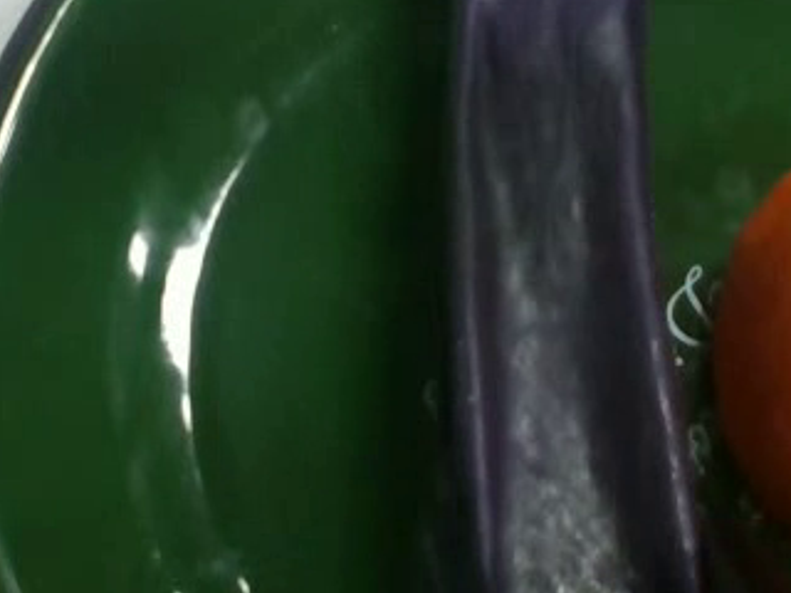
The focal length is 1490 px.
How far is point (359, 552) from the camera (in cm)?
23.2
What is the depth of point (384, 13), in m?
0.259
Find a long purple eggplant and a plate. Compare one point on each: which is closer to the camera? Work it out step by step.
Long purple eggplant: at (567, 408), depth: about 18.1 cm
Plate: at (186, 334), depth: about 24.4 cm
Compare the depths: 18.1 < 24.4
Answer: long purple eggplant
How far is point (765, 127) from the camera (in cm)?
25.2
